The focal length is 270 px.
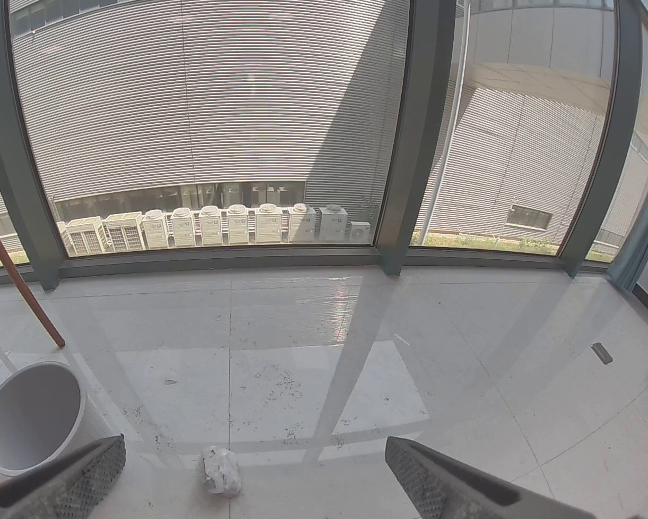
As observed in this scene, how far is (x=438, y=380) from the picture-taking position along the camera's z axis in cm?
75.8

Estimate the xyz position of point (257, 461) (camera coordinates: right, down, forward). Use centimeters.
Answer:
(-12.5, 42.7, 47.5)

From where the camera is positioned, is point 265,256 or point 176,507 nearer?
point 176,507

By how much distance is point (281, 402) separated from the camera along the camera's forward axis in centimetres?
61.5

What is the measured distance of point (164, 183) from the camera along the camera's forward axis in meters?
0.926

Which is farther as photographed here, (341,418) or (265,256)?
(265,256)

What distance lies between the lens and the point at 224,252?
3.544 feet

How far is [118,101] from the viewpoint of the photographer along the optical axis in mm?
738

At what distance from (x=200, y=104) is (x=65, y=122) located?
0.521 meters

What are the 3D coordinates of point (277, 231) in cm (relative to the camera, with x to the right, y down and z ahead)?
(-19.1, -11.8, 115.5)

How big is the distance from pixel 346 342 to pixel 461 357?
1.288 feet

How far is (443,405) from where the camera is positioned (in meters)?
0.684

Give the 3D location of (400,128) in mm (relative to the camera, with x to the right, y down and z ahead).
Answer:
(303, -497, 1041)

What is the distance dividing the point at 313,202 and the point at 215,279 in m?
0.500

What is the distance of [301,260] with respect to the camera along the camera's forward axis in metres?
1.151

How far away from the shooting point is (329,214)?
1.181m

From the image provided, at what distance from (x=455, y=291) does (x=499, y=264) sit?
1.707 feet

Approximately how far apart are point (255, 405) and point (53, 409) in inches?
18.63

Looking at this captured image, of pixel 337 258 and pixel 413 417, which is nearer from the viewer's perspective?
pixel 413 417

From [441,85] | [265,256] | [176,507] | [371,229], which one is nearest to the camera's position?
[176,507]

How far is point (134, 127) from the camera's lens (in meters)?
0.800

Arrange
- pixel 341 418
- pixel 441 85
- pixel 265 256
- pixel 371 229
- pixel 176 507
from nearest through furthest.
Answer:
1. pixel 176 507
2. pixel 341 418
3. pixel 441 85
4. pixel 265 256
5. pixel 371 229

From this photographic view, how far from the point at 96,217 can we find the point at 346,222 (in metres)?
1.061
